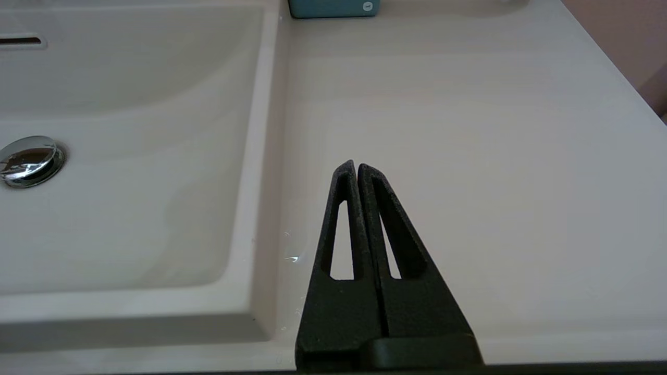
* **3D dist point (566, 302) to point (210, 322):** 244 mm
* **distance point (609, 45) to point (465, 103):** 404 mm
* **point (566, 302) camera range:** 240 mm
* **d(point (201, 321), point (563, 140)):** 350 mm
* **point (210, 322) vs point (336, 68) farther:** Point (336, 68)
* **camera range to point (201, 321):** 190 mm
